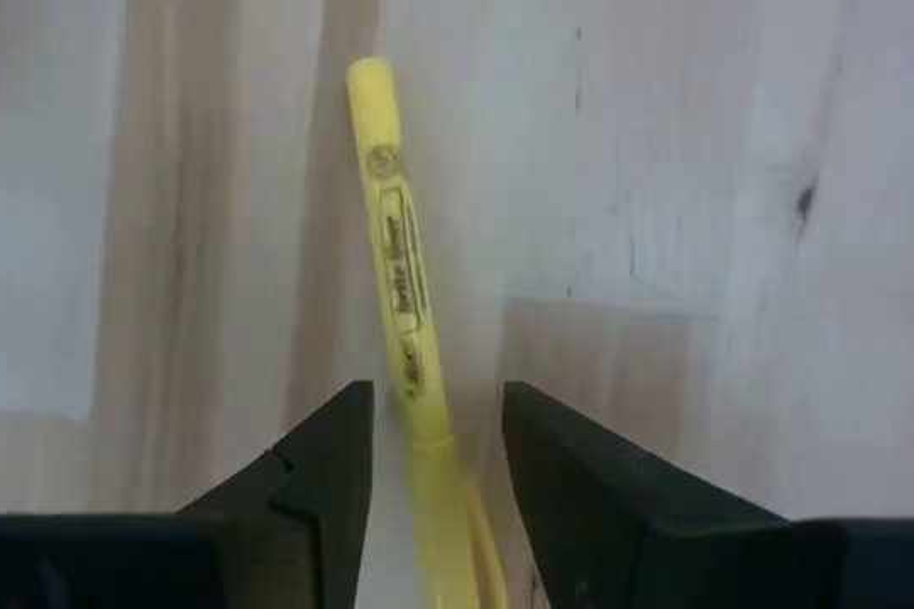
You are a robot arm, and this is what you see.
In the approach direction, what's the distance between the fingertips and the yellow highlighter at column 400, row 290 (centimeters)? Leave out the unit. 0.9
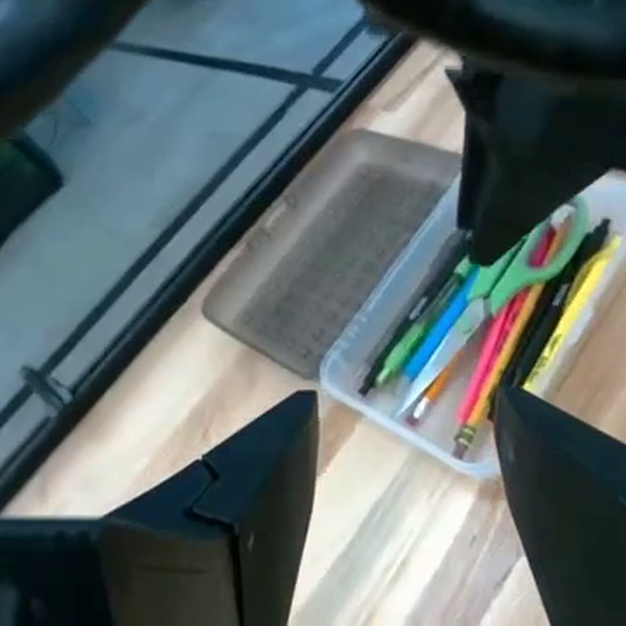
In the approach direction, what's the distance between the fingertips and the green-handled scissors at column 538, row 261 (centimeters)? Leave out the unit. 27.2
